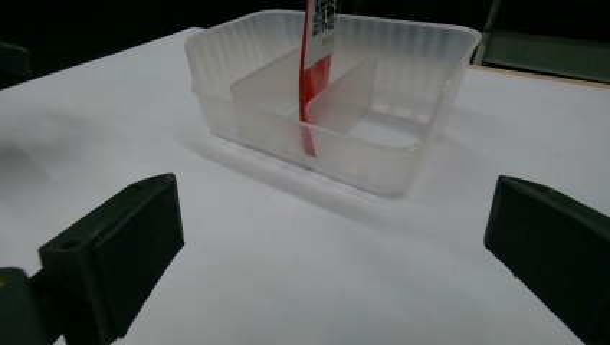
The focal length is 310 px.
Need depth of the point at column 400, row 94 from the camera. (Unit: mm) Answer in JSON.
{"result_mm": 322}
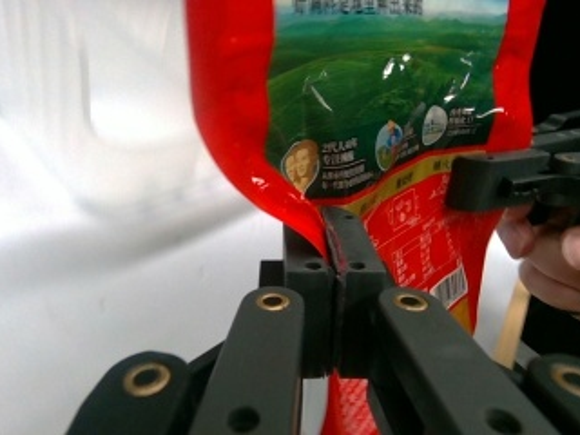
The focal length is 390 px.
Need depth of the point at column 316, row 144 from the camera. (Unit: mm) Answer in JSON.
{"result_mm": 101}
